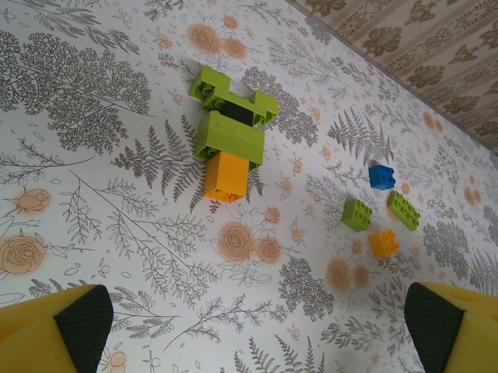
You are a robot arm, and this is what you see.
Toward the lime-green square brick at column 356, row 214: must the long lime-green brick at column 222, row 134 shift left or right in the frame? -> Right
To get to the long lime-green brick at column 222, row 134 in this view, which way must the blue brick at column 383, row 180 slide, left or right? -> Left
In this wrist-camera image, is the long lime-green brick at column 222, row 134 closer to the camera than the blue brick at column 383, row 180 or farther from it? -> Closer
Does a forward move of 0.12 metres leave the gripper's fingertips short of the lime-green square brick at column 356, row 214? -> Yep
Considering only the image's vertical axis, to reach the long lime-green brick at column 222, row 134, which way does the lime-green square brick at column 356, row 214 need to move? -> Up
